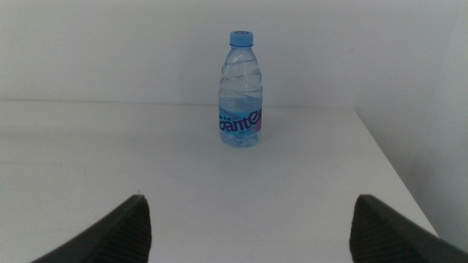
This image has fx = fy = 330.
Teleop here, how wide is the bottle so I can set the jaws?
6.3 centimeters

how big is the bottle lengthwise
16.9 centimeters

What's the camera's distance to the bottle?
47.4 centimeters

